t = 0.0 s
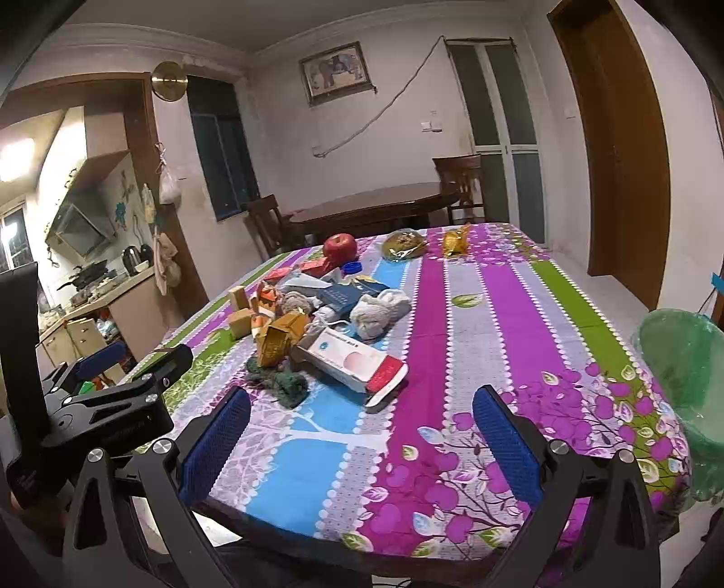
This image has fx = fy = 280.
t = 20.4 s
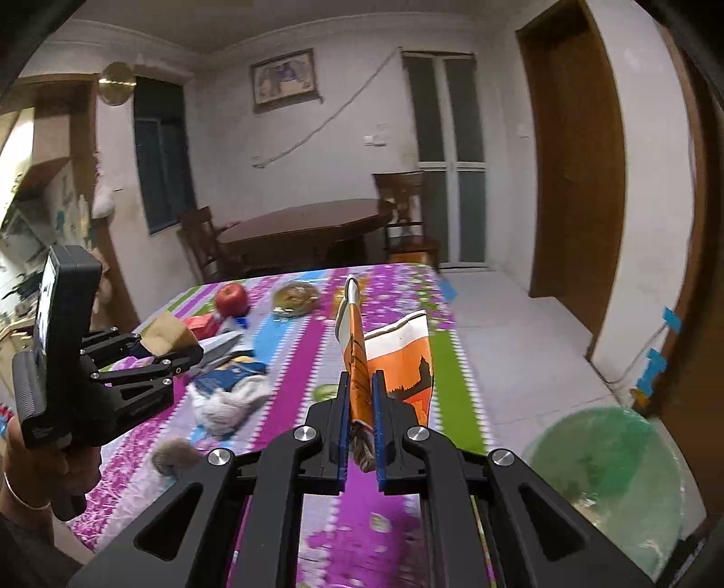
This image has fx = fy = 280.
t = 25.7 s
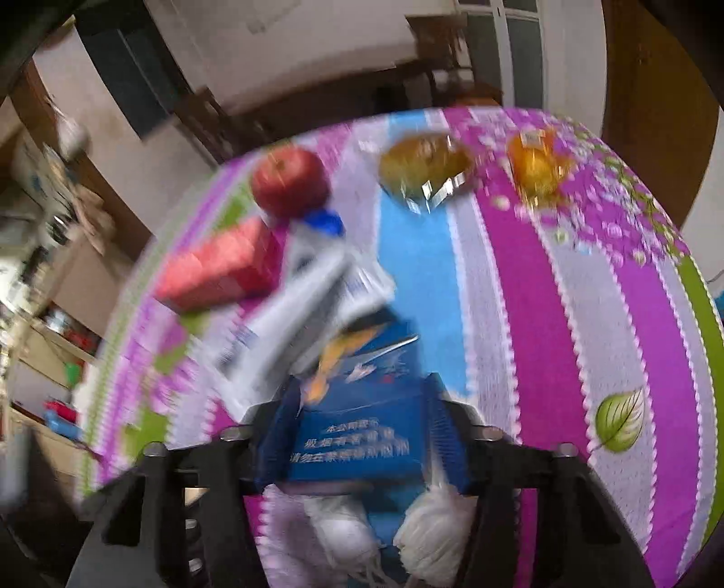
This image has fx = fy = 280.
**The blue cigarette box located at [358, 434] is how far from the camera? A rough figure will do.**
approximately 10 cm

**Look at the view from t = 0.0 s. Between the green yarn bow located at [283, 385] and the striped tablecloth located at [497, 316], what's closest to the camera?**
the green yarn bow

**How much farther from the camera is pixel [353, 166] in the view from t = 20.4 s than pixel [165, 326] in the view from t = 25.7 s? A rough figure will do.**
192 cm

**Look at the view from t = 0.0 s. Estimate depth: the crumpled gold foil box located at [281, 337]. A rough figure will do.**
approximately 29 cm

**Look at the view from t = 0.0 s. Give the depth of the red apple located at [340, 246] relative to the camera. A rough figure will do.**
approximately 61 cm

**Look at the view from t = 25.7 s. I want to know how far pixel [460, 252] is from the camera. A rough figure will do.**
approximately 21 cm

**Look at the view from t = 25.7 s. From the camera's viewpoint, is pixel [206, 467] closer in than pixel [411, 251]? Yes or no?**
yes

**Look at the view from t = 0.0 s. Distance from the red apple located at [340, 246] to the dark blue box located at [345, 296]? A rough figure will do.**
approximately 23 cm

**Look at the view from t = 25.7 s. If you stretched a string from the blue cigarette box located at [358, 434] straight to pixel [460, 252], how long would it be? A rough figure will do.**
approximately 16 cm

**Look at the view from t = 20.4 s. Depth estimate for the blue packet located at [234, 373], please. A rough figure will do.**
approximately 36 cm

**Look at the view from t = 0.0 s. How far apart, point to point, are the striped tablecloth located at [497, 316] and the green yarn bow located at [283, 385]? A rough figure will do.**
approximately 26 cm

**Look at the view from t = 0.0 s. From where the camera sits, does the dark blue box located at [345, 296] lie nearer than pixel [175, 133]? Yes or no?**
yes

